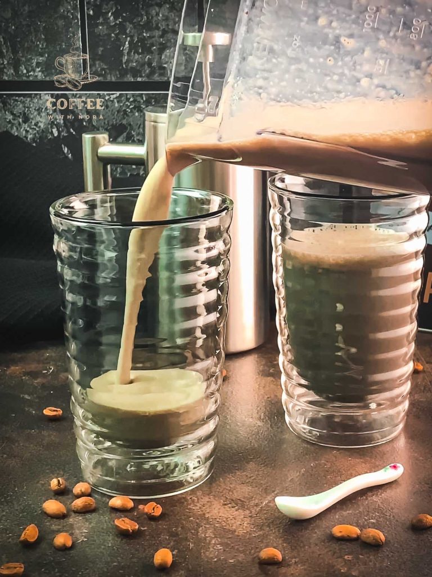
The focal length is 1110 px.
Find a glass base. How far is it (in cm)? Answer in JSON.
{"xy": [144, 466], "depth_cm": 52.3}
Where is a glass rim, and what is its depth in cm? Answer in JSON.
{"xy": [139, 222], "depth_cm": 49.3}
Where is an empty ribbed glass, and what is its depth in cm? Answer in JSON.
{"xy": [163, 344], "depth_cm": 52.2}
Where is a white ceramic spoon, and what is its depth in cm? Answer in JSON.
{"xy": [336, 493], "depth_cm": 51.7}
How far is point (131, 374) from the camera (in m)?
0.521
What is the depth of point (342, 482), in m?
0.533
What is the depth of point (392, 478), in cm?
53.3
